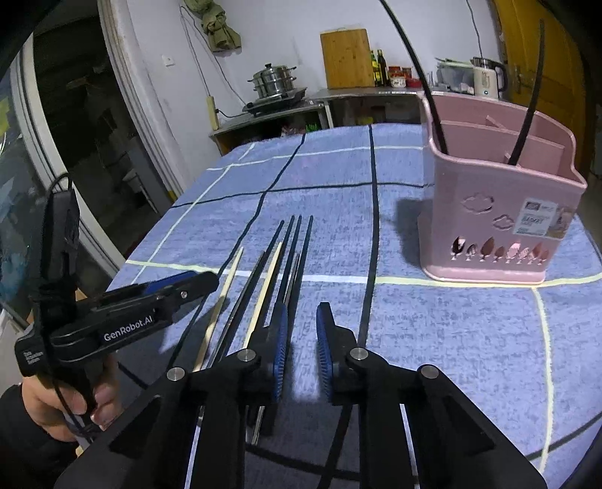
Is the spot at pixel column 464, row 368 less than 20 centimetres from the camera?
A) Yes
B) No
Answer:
A) Yes
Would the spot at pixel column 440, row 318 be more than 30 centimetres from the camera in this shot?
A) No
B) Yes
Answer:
A) No
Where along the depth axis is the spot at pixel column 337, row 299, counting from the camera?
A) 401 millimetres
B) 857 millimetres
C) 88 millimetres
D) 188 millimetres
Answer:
D) 188 millimetres
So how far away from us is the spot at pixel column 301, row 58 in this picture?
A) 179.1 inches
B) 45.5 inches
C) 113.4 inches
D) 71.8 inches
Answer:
B) 45.5 inches
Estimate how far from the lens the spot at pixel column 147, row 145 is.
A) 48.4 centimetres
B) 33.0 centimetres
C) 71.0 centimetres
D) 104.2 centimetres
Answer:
D) 104.2 centimetres
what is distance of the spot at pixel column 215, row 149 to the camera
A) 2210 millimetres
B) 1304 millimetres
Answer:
B) 1304 millimetres
